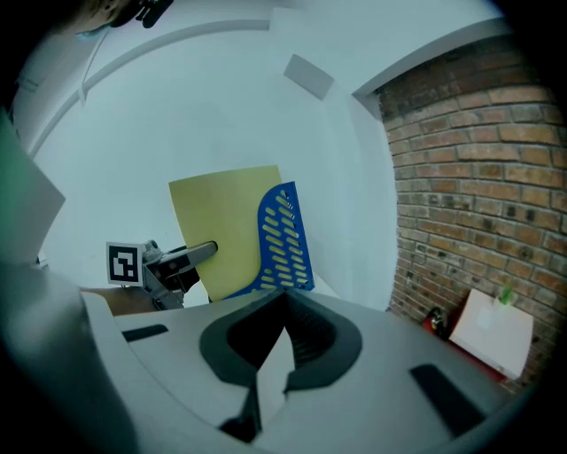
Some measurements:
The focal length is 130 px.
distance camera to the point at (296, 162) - 22 inches
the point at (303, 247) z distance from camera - 13 inches
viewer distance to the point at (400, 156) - 18 inches
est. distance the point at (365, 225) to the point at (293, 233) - 17 inches
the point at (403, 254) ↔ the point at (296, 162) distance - 28 inches
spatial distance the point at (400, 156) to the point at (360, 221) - 14 inches
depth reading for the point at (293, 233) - 12 inches
